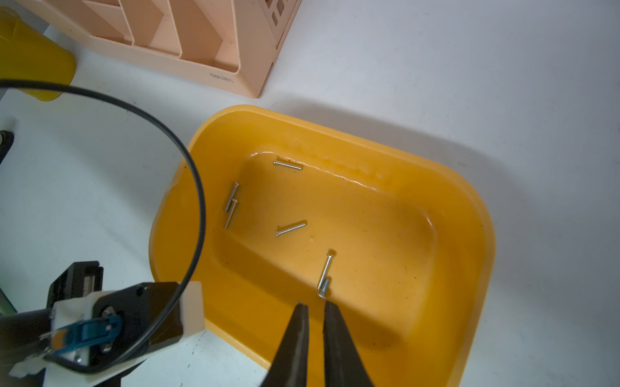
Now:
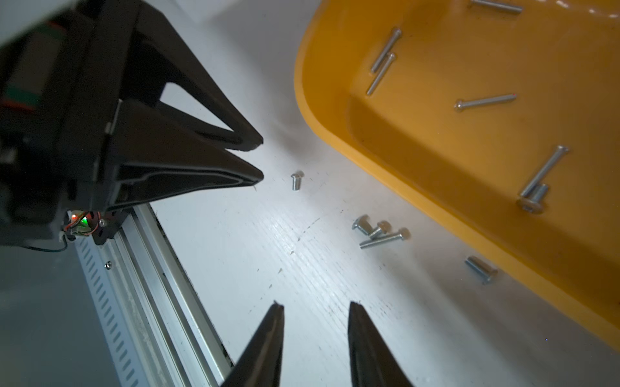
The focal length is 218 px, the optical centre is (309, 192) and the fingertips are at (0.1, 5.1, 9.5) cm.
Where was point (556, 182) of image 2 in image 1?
[333, 274]
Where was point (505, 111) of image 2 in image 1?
[302, 232]
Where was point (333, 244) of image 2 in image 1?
[218, 350]
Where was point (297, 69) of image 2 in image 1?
[151, 247]
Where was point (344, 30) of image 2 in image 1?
[188, 206]
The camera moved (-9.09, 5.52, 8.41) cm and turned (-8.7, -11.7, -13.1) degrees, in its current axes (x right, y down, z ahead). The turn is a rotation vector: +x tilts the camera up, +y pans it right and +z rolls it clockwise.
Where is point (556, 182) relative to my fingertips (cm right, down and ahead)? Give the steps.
Same point in image 1: (333, 274)
Lens distortion: small
Corrected for the turn = (333, 274) rotated by (8.7, 11.7, 13.1) degrees = (362, 249)
Disparity in x = 362 - 556 = -194 px
Pixels from centre = 362 - 309 = 53 px
Depth = (focal length * move right - pixels from centre * move ahead) / disparity = (218 * (-9.09) - 53 * 8.41) / (-194) = (-1981.62 - 445.73) / (-194) = -2427.35 / (-194) = 12.5 cm
Right of the camera = (x - centre x) * depth / focal length = (556 - 309) * 12.5 / 218 = 14.2 cm
Down from the camera = (y - centre y) * depth / focal length = (182 - 192) * 12.5 / 218 = -0.6 cm
Offset = (right, down, depth) - fingertips = (14.2, -0.6, 12.5) - (0.1, 5.1, 9.5) = (14.1, -5.7, 3.0) cm
Between the fingers? no
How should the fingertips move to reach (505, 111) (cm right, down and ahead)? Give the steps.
Same point in image 1: (302, 232)
Lens distortion: small
Corrected for the turn = (302, 232) rotated by (8.7, 11.7, 13.1) degrees = (341, 201)
Disparity in x = 341 - 505 = -164 px
Pixels from centre = 341 - 309 = 32 px
Depth = (focal length * move right - pixels from centre * move ahead) / disparity = (218 * (-9.09) - 32 * 8.41) / (-164) = (-1981.62 - 269.12) / (-164) = -2250.74 / (-164) = 13.7 cm
Right of the camera ≈ 12.4 cm
Down from the camera ≈ -4.8 cm
Offset = (right, down, depth) - fingertips = (12.4, -4.8, 13.7) - (0.1, 5.1, 9.5) = (12.3, -9.9, 4.2) cm
Between the fingers? no
